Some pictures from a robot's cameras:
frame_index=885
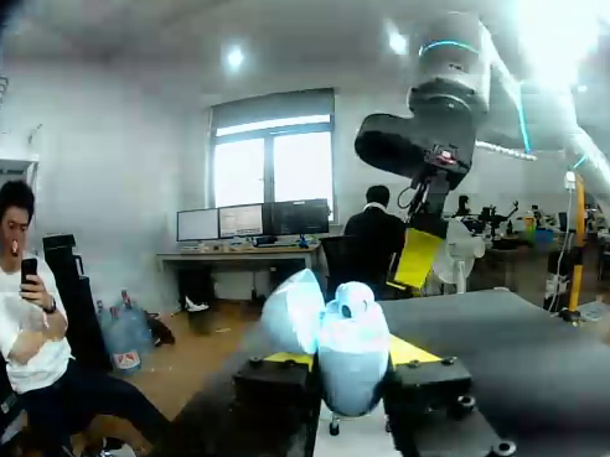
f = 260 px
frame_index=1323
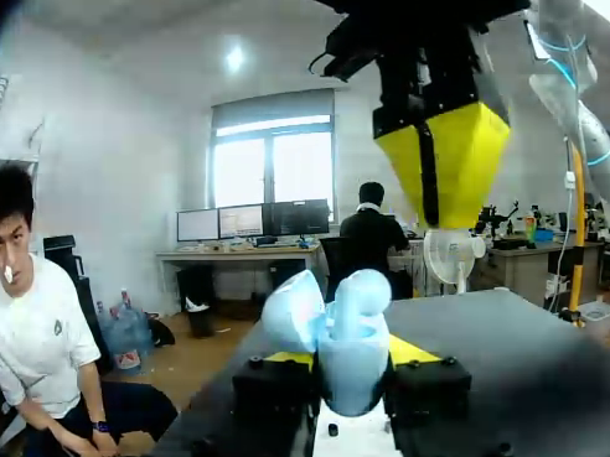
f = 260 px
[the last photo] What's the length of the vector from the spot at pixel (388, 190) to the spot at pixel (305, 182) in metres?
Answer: 0.97 m
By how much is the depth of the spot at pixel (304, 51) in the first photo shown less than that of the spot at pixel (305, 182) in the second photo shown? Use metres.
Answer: 0.83 m
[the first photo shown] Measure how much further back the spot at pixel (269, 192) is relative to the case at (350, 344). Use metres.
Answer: 3.04 m
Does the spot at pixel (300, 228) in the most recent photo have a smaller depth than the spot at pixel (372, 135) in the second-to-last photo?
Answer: no
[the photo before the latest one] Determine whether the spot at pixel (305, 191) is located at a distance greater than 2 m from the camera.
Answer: yes
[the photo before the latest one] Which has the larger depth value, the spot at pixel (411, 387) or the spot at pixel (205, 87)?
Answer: the spot at pixel (205, 87)
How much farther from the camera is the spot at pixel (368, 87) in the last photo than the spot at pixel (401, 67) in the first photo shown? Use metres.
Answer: 0.41 m
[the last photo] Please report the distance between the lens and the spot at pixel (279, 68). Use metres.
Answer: 2.50 m
